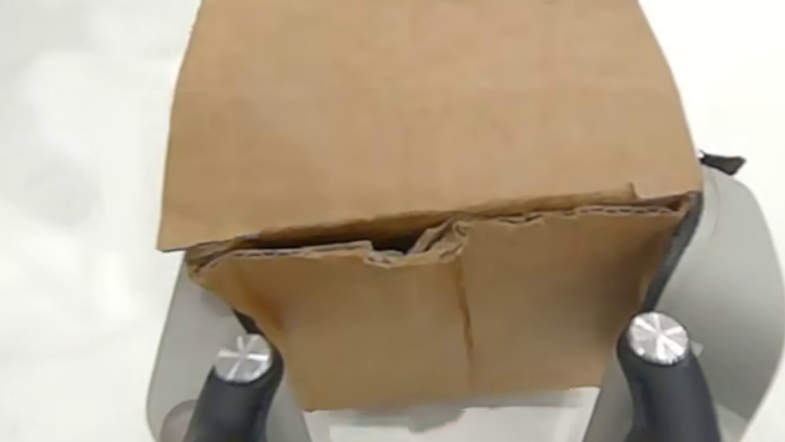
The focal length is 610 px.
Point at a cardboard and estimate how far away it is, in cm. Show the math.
Position in the image: (431, 150)
Endpoints: (165, 185), (691, 143)
Apparent size = √((691 - 165)² + (185 - 143)²) = 528 px
True size ≈ 8.4 cm
Depth = focal length · true size / apparent size = 610 · 8.4 / 528 = 9.7 cm
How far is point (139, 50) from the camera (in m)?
0.231
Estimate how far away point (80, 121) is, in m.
0.214
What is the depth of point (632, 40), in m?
0.107
